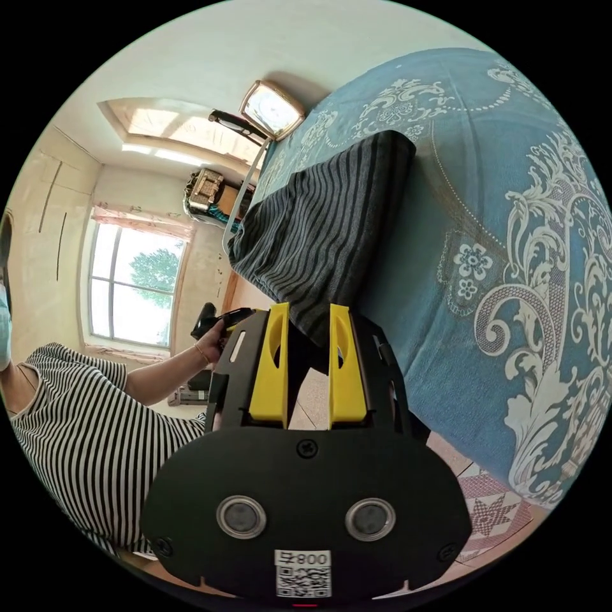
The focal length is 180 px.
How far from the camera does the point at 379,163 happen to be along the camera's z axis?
0.545ft

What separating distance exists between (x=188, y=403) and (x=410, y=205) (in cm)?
430.6

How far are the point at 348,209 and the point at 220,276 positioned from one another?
332.9 cm

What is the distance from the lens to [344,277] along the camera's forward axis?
7.98 inches

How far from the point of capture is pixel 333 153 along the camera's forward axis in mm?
361

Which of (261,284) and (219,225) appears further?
(219,225)

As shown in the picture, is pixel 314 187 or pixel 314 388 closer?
pixel 314 187

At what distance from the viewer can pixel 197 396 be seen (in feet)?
10.022

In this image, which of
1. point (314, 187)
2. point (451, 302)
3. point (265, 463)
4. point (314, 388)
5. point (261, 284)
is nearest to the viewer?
point (265, 463)

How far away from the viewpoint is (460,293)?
130mm

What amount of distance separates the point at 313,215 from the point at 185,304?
347.5 cm

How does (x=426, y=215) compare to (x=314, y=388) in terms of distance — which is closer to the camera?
(x=426, y=215)

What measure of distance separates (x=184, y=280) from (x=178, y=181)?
174.7 cm

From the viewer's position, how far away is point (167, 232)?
2.253 meters

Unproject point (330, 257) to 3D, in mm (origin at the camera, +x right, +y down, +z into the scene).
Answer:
(31, -70, 232)

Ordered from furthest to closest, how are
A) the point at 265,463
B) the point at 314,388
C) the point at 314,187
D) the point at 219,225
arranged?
the point at 219,225 → the point at 314,388 → the point at 314,187 → the point at 265,463

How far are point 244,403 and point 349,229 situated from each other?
0.736 ft

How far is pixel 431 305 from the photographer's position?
152mm

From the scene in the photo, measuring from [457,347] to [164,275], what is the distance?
378.9cm

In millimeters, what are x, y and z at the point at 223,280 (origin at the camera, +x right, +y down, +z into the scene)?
(-1579, -562, 3104)

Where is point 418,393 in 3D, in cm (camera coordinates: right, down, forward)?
(10.8, 8.1, 14.3)

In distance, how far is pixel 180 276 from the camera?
2688 millimetres

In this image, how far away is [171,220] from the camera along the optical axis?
2.214 m
